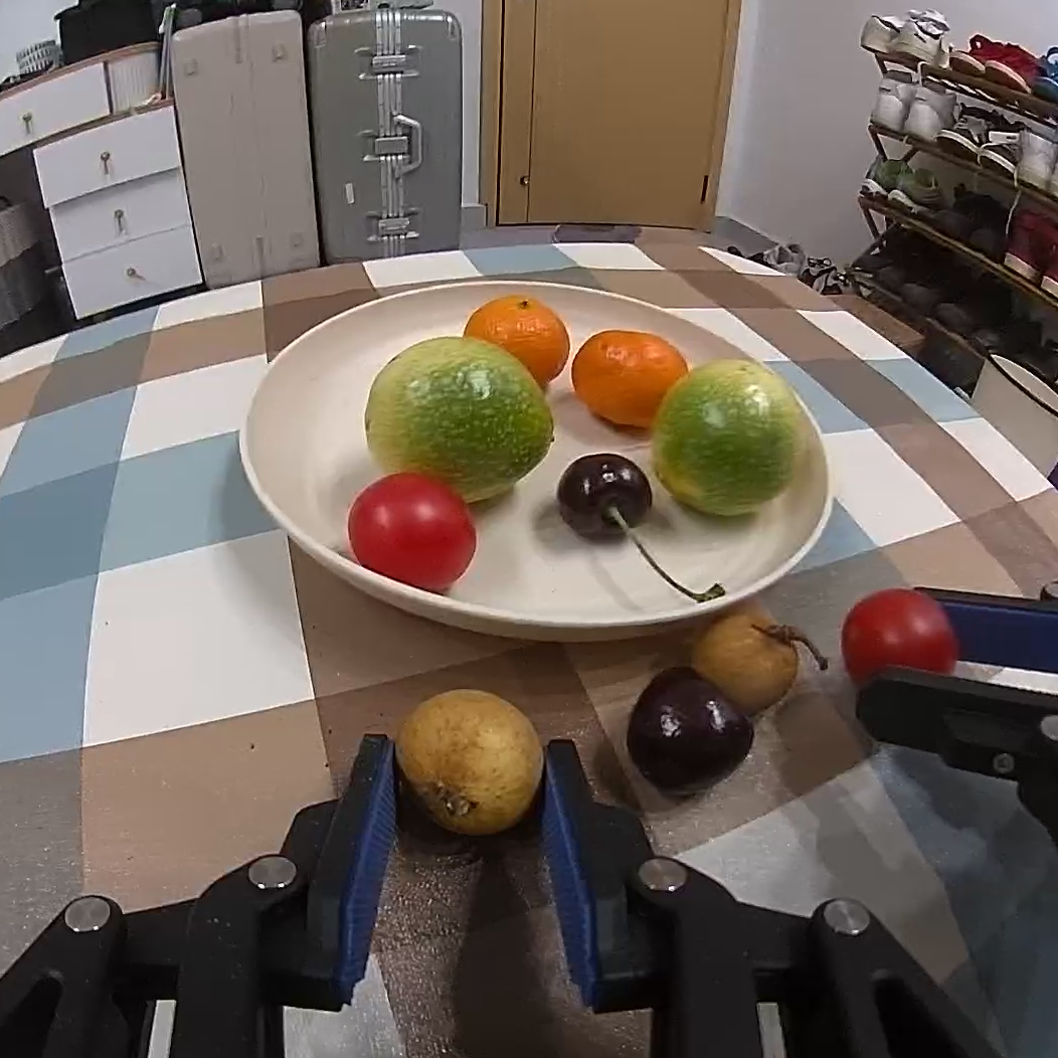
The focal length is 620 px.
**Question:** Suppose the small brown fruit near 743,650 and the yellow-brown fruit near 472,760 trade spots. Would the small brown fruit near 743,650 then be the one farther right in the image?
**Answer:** no

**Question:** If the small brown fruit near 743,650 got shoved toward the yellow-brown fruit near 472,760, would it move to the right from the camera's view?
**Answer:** no

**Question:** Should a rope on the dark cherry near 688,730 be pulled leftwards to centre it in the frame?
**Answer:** yes

